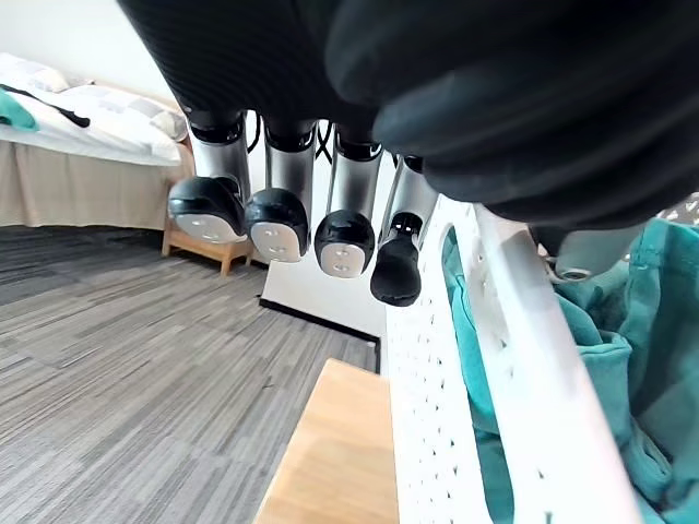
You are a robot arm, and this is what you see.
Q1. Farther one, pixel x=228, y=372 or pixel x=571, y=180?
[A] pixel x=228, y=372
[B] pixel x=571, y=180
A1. [A]

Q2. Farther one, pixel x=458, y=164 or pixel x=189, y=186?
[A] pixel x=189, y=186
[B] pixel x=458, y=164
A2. [A]

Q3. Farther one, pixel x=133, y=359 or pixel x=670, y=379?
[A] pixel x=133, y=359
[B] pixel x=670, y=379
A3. [A]

